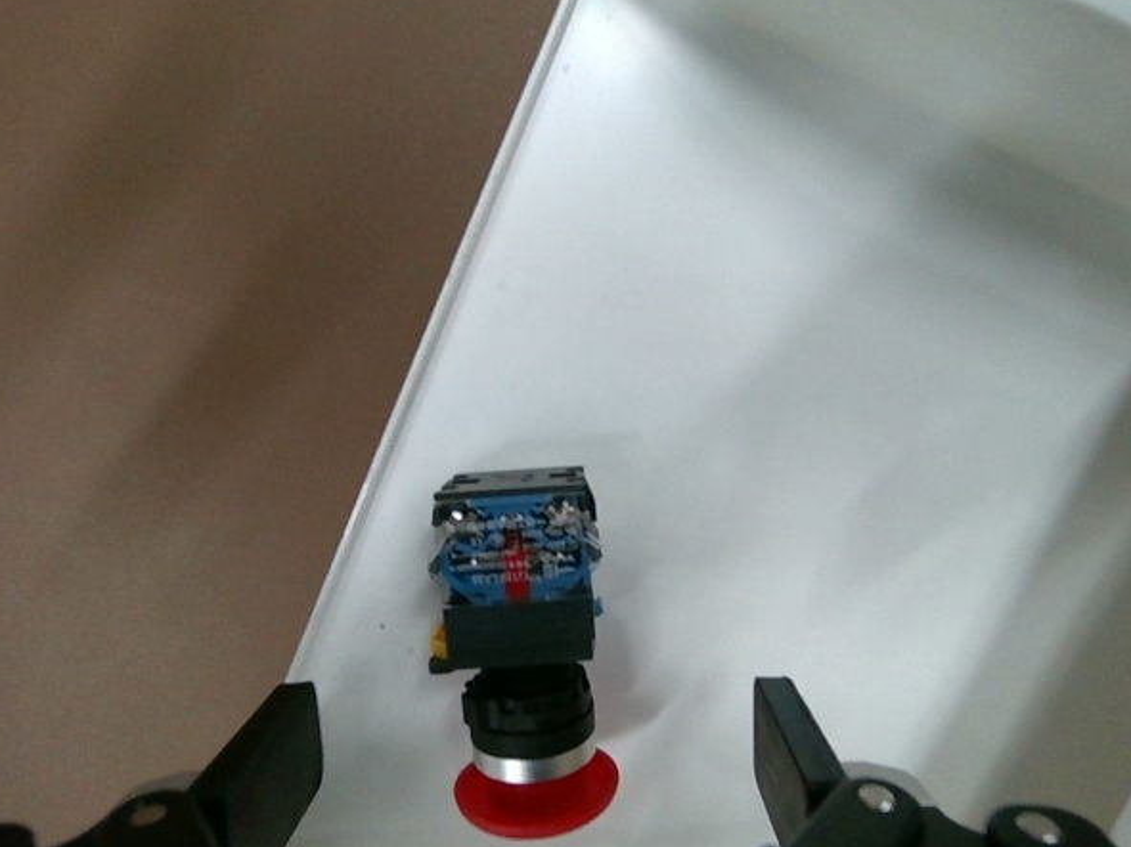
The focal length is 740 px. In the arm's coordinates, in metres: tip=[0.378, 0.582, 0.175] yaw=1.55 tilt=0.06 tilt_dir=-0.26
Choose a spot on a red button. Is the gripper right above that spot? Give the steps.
Red button: pixel (519, 622)
Spot straight below the gripper: (537, 692)
Gap right in the image ≈ -0.004 m
Gap up in the image ≈ 0.016 m
Image right, in the arm's axes = (cos(yaw), sin(yaw)) = (cos(1.55), sin(1.55)) = (0.021, 1.000)
Image up, in the arm's axes = (-sin(yaw), cos(yaw)) = (-1.000, 0.021)
Move = gap right × image right + gap up × image up = -0.004 × (0.021, 1.000) + 0.016 × (-1.000, 0.021) = (-0.016, -0.004) m
Goal = tip + move = (0.378, 0.582) + (-0.016, -0.004) = (0.362, 0.578) m
Length of the move = √((-0.016)² + (-0.004)²) = 0.016 m
Lined up (within 0.02 m)? 0.016 < 0.02, so yes
